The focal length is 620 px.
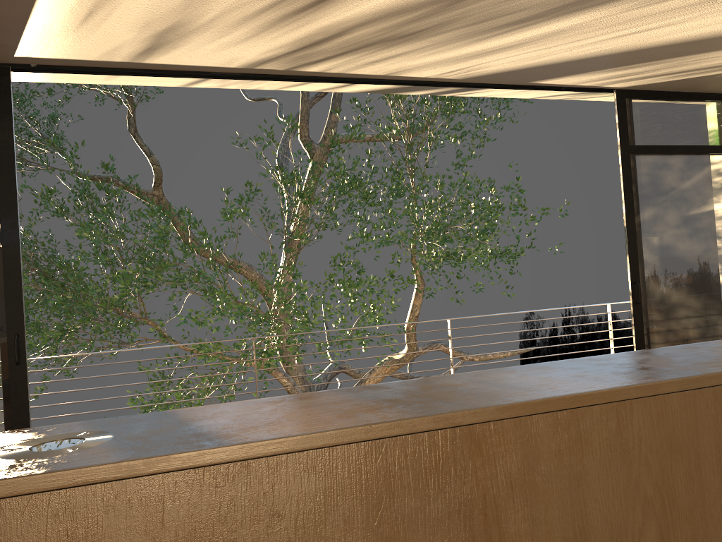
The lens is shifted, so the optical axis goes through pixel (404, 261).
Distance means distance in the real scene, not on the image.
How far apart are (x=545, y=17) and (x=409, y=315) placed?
827 centimetres

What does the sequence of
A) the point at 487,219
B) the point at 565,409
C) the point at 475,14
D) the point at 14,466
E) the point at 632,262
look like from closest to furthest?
the point at 14,466 → the point at 565,409 → the point at 475,14 → the point at 632,262 → the point at 487,219

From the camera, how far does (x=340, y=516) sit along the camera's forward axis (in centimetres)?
82

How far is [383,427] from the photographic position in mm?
843

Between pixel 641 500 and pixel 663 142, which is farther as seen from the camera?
pixel 663 142

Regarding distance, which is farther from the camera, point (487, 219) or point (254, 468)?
point (487, 219)

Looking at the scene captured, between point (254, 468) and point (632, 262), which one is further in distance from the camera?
point (632, 262)

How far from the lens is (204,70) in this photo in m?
3.74

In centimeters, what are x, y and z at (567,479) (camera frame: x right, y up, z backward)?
(24, -33, -93)

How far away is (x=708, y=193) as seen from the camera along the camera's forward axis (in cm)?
502

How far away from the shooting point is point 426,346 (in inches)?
488

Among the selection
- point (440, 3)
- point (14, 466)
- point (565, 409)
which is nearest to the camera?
point (14, 466)

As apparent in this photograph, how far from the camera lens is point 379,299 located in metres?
8.42

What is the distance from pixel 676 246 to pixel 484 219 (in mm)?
3206

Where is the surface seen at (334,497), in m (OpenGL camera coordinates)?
(-0.09, -0.31, -0.82)

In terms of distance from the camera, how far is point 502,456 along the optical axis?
90cm

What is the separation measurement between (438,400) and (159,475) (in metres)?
0.41

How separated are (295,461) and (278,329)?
729cm

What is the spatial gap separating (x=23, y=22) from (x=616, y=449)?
9.32 feet

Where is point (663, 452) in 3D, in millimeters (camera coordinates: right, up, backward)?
(411, -302, -989)

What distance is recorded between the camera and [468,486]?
2.88ft

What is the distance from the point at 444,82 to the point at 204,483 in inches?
153

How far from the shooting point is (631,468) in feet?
3.18
